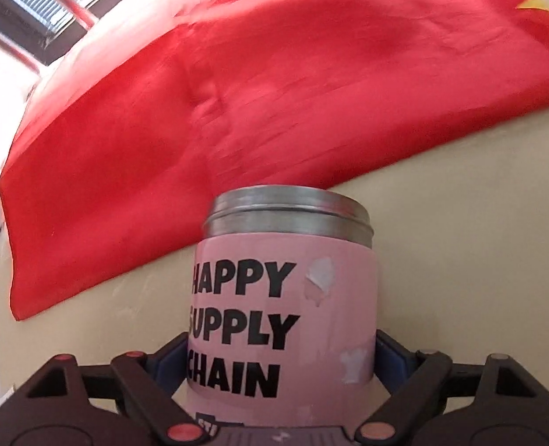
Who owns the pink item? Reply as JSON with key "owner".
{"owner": "can't tell from the photo"}
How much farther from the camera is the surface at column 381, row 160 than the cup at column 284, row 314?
0.101m.
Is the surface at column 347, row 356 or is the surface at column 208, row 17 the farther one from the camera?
The surface at column 208, row 17.
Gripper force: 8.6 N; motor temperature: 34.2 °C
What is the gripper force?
8.6 N
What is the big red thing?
A piece of cloth
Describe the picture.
A pink container with a metal rim and black lettering is between dark gripper fingers, with red cloth and a beige surface behind it.
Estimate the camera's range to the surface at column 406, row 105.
0.207m.
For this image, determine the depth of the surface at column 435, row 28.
0.217m.
